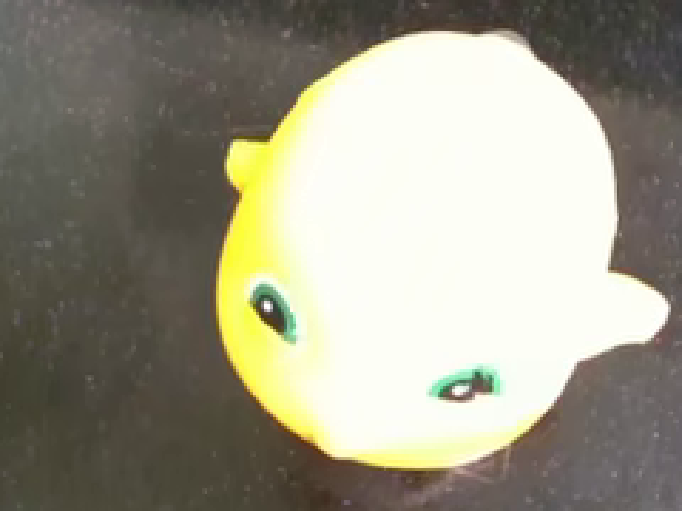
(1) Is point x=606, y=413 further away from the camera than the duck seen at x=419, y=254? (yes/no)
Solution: Yes
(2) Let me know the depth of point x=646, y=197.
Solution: 28.0 cm
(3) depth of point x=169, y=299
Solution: 26.5 cm
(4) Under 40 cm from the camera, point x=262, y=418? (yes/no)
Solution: Yes
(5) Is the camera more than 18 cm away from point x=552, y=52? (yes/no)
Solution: Yes
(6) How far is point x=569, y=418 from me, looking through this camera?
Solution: 25.3 cm
